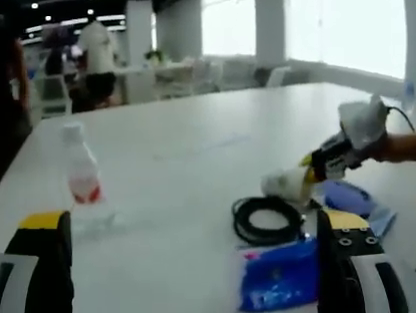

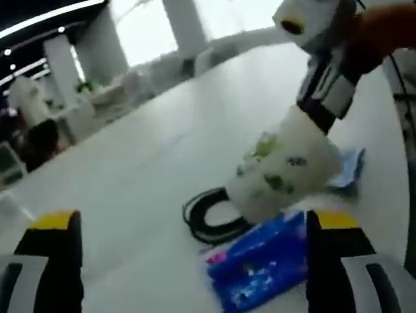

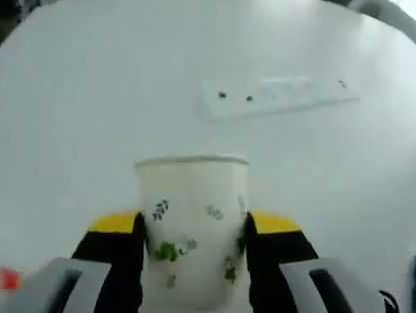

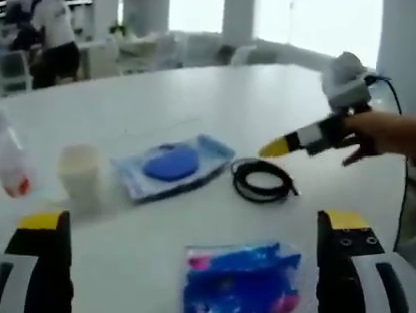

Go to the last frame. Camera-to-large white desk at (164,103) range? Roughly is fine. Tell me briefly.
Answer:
About 660 millimeters from the camera.
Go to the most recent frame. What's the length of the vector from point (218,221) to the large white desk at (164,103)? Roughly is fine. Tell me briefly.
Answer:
473 millimeters or so.
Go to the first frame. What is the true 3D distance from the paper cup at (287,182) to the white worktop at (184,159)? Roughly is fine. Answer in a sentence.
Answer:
My estimate is 265 millimeters.
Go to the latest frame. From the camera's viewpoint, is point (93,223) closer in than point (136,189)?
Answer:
yes
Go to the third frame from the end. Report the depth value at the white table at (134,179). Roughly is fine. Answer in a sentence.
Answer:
I'd say 485 millimeters.
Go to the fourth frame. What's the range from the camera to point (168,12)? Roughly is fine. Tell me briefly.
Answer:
Maybe 3811 millimeters.
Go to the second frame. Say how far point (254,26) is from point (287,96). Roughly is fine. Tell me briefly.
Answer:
Around 2085 millimeters.
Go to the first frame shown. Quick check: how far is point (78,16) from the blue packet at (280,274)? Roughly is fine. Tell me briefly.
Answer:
approx 6506 millimeters
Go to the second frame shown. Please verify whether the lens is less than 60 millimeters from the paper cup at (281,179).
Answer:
no
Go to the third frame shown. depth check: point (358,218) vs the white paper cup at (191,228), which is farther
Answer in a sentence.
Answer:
That would be point (358,218).
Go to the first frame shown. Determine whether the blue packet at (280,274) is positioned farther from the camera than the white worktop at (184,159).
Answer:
no
